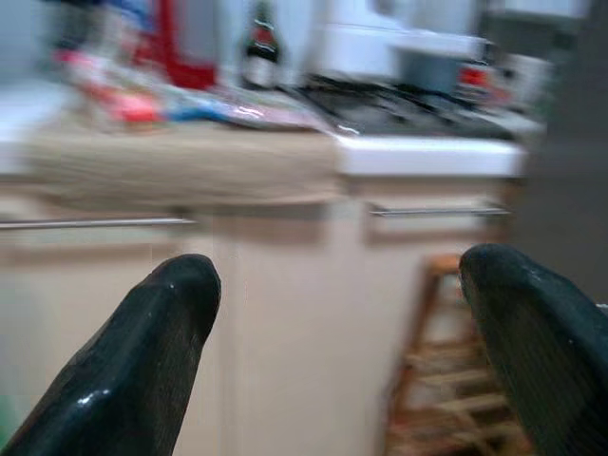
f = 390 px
Taking the point at (537, 301) as the reference, the point at (385, 174) is farther away by 17.4 inches.
The distance separating the point at (385, 174) and the point at (449, 206) is roughly 5.1 inches.
The depth at the point at (304, 276) is 22.2 inches.
